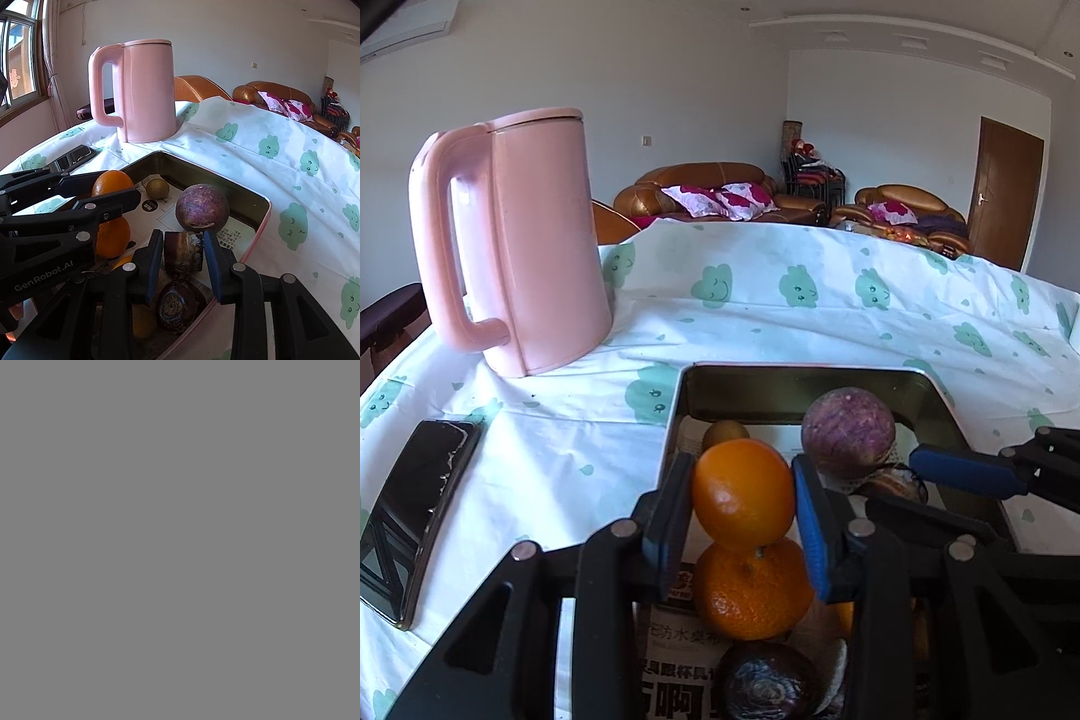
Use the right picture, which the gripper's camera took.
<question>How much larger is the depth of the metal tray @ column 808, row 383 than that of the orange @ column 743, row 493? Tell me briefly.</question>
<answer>About 9.6 cm.</answer>
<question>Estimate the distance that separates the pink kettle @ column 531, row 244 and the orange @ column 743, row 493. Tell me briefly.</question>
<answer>23.2 cm or so.</answer>
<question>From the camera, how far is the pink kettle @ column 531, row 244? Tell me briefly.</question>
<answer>About 21.8 cm.</answer>
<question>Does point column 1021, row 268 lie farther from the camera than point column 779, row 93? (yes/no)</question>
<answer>No</answer>
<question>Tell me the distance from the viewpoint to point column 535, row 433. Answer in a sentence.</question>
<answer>The depth is 19.3 cm.</answer>
